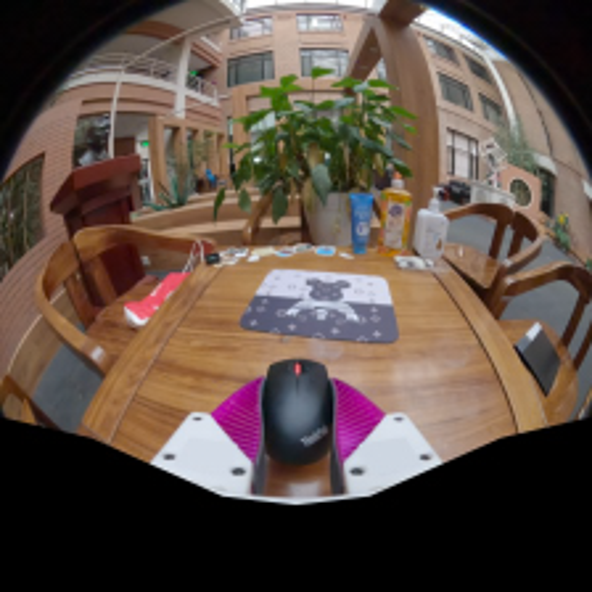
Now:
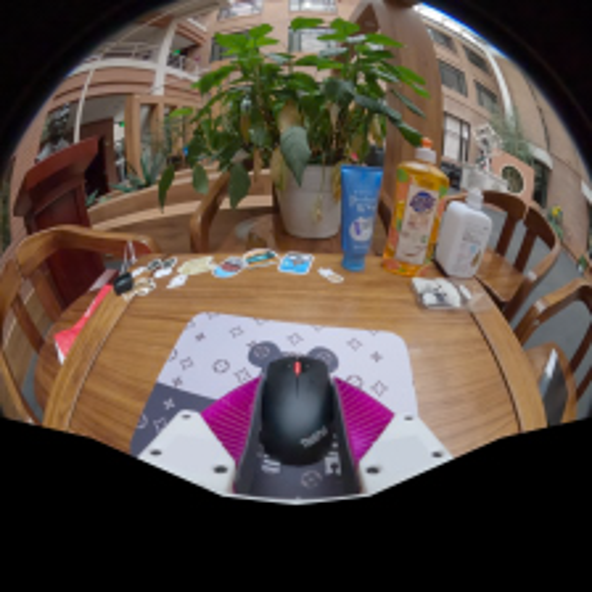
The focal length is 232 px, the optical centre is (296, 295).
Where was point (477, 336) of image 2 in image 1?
[435, 283]
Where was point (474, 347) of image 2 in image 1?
[432, 286]
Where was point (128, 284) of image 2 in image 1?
[216, 259]
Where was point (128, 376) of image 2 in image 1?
[233, 295]
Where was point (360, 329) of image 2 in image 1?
[362, 275]
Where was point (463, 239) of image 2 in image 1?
[426, 231]
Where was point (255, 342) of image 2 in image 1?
[307, 279]
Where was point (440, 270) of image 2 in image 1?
[414, 253]
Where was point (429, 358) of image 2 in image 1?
[400, 287]
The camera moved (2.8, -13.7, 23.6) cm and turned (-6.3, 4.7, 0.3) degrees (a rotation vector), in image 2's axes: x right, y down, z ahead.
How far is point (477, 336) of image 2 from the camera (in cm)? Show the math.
In image 1: (435, 283)
Lens distortion: too large to triangulate
Depth ≈ 23.9 cm
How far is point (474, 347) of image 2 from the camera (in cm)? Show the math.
In image 1: (432, 286)
Lens distortion: too large to triangulate
Depth ≈ 22.6 cm
